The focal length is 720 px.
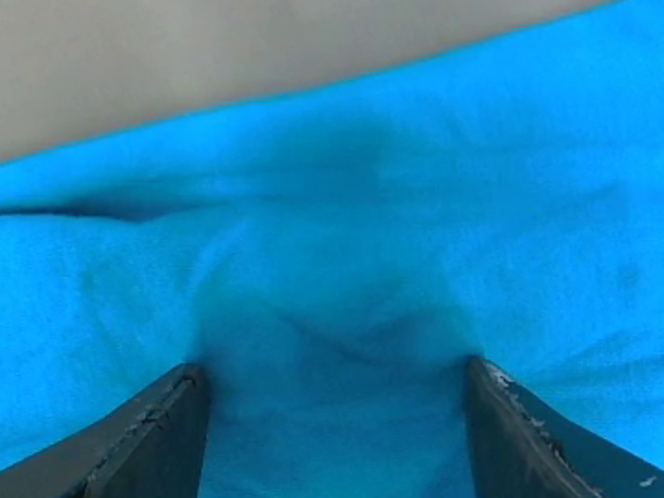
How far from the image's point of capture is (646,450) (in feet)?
0.475

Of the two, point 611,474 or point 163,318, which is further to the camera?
point 163,318

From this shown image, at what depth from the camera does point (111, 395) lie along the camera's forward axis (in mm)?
148

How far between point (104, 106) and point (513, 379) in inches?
3.94

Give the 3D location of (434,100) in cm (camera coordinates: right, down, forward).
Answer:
(1.9, -2.8, 13.8)

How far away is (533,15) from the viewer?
15.1cm

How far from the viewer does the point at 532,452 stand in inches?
3.75

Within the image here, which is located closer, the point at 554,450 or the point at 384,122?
the point at 554,450

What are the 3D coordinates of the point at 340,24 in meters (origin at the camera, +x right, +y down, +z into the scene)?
(0.002, -0.046, 0.152)

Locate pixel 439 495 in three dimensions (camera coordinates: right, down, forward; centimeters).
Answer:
(2.4, 5.4, 15.6)

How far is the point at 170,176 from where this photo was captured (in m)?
0.146

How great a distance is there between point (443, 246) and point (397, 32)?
0.152ft

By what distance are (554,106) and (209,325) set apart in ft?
0.256

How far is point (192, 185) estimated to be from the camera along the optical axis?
0.146m

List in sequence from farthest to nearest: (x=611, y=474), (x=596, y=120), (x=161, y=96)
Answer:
1. (x=161, y=96)
2. (x=596, y=120)
3. (x=611, y=474)

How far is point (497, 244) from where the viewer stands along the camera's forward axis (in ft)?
0.457

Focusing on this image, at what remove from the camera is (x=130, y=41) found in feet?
0.502

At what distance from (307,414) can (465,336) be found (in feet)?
0.123

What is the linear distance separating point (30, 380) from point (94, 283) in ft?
0.083

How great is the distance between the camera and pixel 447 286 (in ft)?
0.468

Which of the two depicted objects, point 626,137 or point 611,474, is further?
point 626,137

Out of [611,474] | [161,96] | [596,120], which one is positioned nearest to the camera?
[611,474]
